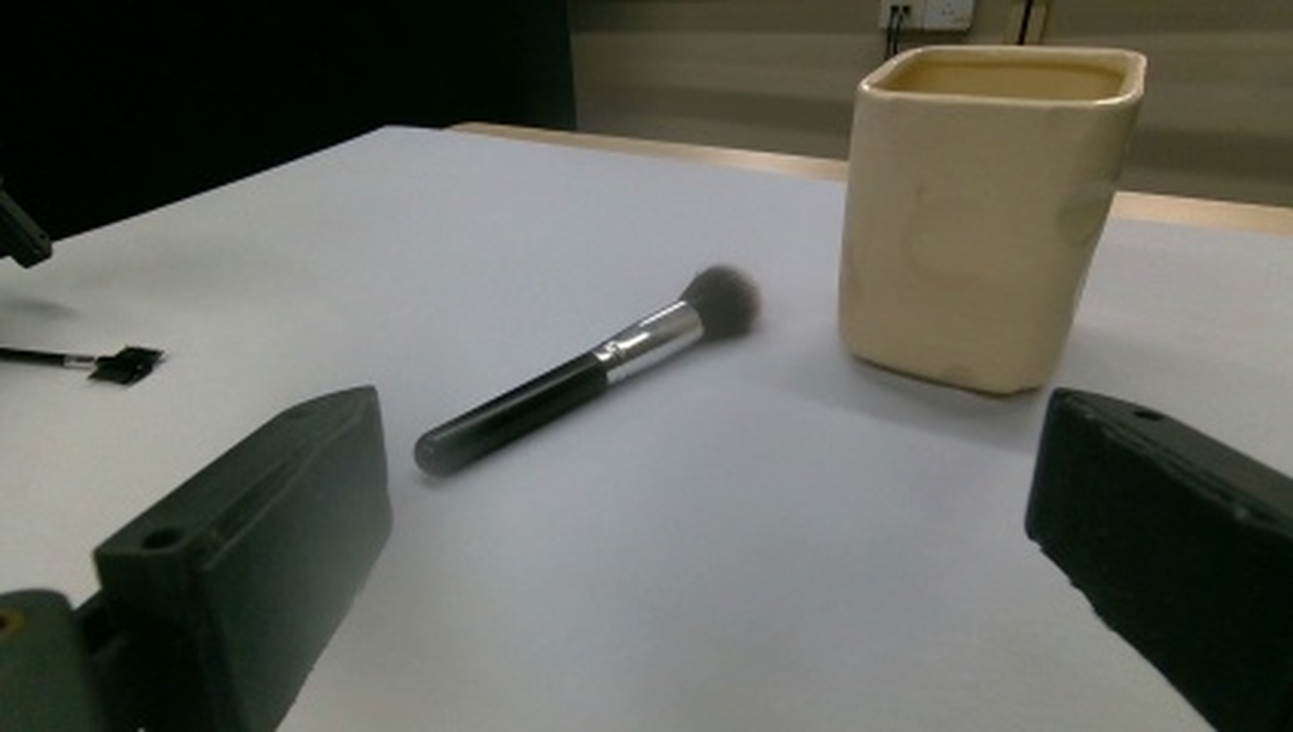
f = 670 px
whats closer to the camera the larger powder brush at (590, 373) or the cream square cup at (986, 215)
Options: the cream square cup | the larger powder brush
Answer:
the cream square cup
If you measured the cream square cup at (986, 215) with a tape, what would you get along its longest side?
Options: 13.2 centimeters | 7.7 centimeters
Answer:
13.2 centimeters
How far is the larger powder brush at (590, 373) from the cream square cup at (986, 215)?
Options: 15.1 centimeters | 21.5 centimeters
Answer:
15.1 centimeters
